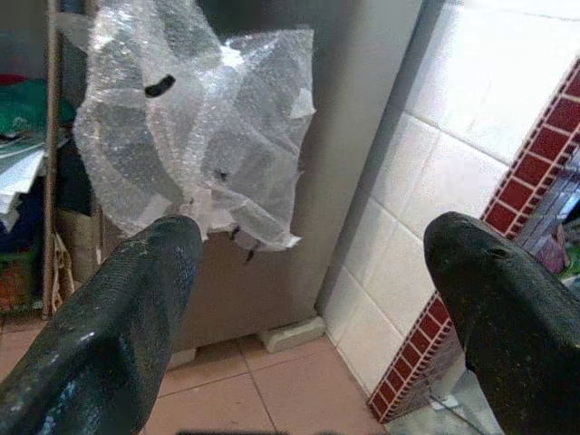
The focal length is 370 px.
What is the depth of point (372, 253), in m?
0.946
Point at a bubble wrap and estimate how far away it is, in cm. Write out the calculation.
Location: (199, 135)
Edges: (78, 108), (303, 142)
Apparent size = sqrt((303 - 78)**2 + (142 - 108)**2) = 228 px
Physical size ~ 35.3 cm
Depth = focal length * physical size / apparent size = 370 * 35.3 / 228 = 57.3 cm
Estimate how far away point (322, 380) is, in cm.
99.2
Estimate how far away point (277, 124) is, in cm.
61.2
